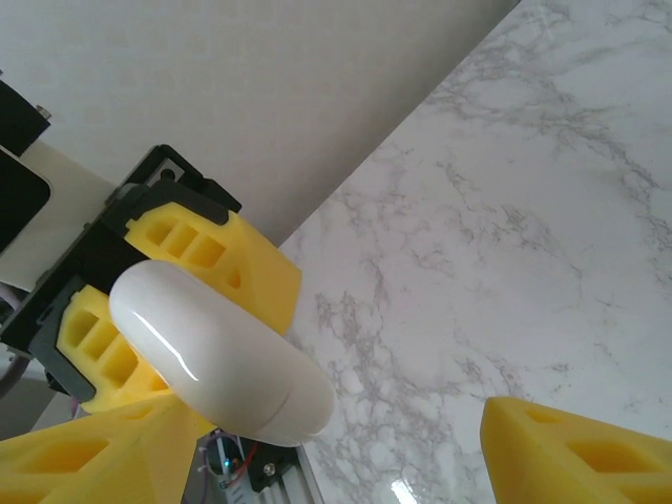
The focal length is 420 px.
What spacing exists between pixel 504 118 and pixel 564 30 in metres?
0.158

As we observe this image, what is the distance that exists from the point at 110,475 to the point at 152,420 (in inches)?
0.57

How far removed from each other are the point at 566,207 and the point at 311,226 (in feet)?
1.306

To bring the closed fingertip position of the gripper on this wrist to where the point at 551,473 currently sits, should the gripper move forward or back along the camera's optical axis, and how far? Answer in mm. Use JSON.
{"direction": "back", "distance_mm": 29}

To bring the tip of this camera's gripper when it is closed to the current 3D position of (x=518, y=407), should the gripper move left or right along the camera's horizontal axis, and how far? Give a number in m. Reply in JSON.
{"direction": "right", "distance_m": 0.035}

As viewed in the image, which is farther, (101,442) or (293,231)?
(293,231)

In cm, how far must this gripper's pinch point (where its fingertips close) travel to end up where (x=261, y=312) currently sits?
3.9

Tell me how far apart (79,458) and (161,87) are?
0.617 metres

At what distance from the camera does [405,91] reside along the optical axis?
0.751 metres

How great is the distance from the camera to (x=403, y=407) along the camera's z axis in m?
0.440

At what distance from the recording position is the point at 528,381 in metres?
0.376

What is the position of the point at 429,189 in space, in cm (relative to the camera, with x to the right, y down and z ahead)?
(13.2, -9.2, 58.3)

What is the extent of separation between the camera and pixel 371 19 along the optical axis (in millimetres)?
660

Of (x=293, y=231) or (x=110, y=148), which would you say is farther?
(x=293, y=231)

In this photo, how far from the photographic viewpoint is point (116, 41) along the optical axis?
535 millimetres

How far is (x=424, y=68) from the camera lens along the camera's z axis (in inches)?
29.25

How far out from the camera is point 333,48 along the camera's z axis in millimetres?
659

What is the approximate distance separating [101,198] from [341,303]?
431mm

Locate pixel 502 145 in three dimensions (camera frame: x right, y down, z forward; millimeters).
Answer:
(218, -144, 542)

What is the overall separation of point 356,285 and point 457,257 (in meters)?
0.147

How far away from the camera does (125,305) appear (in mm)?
96

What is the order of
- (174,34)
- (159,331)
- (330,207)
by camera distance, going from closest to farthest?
(159,331) → (174,34) → (330,207)

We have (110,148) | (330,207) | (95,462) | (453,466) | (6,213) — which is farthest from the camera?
(330,207)

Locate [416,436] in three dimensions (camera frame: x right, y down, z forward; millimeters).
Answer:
(81, 182, 415)

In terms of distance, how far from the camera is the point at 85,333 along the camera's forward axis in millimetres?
127

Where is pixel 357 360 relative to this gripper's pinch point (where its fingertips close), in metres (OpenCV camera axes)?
(0.026, 0.094, 0.415)

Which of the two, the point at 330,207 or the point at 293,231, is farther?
the point at 293,231
